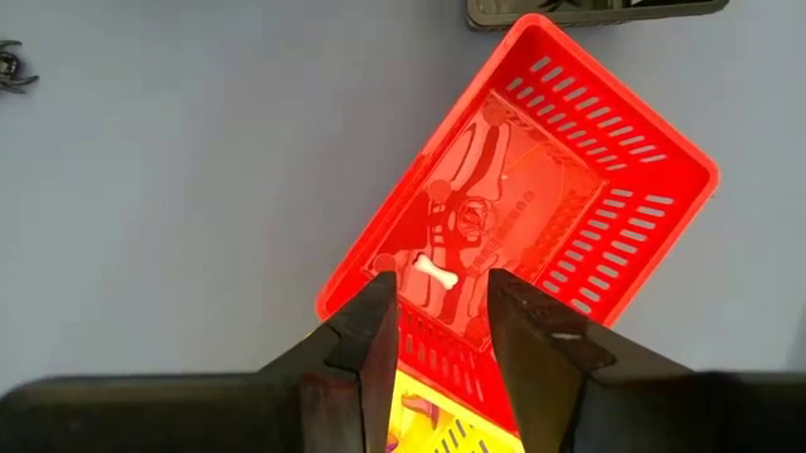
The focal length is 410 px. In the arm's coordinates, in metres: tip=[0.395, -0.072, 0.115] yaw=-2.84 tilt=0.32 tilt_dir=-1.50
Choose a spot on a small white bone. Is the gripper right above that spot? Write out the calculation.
Small white bone: pixel (433, 273)
Going straight down, the gripper lands at: (404, 250)
Error right in the image ~ 0.016 m
Error up in the image ~ -0.012 m
Image right, in the arm's axes = (cos(yaw), sin(yaw)) = (cos(-2.84), sin(-2.84)) = (-0.955, -0.297)
Image up, in the arm's axes = (-sin(yaw), cos(yaw)) = (0.297, -0.955)
Move = error right * image right + error up * image up = 0.016 * (-0.955, -0.297) + (-0.012) * (0.297, -0.955) = (-0.019, 0.007) m
New position = tip + move = (0.395, -0.072) + (-0.019, 0.007) = (0.376, -0.065) m
Distance to move = sqrt((-0.019)**2 + 0.007**2) = 0.02025 m
Lined up (within 0.02 m)? 0.02025 >= 0.02, so no
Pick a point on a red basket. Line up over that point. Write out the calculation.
Red basket: pixel (592, 200)
Going straight down, the gripper lands at: (404, 250)
Error right in the image ~ 0.107 m
Error up in the image ~ 0.027 m
Image right, in the arm's axes = (cos(yaw), sin(yaw)) = (cos(-2.84), sin(-2.84)) = (-0.955, -0.297)
Image up, in the arm's axes = (-sin(yaw), cos(yaw)) = (0.297, -0.955)
Move = error right * image right + error up * image up = 0.107 * (-0.955, -0.297) + 0.027 * (0.297, -0.955) = (-0.094, -0.058) m
New position = tip + move = (0.395, -0.072) + (-0.094, -0.058) = (0.301, -0.130) m
Distance to move = sqrt((-0.094)**2 + (-0.058)**2) = 0.110 m
Already lined up (within 0.02 m)? 0.110 >= 0.02, so no
